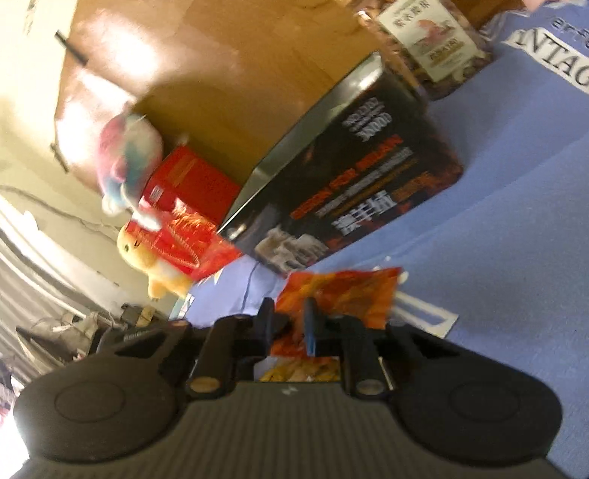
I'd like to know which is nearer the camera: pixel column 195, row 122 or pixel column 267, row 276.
pixel column 267, row 276
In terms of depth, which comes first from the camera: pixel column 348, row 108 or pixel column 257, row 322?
pixel column 257, row 322
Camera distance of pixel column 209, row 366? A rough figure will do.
63 mm
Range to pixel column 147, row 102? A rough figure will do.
391 mm
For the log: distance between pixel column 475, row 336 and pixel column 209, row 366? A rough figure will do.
105 mm
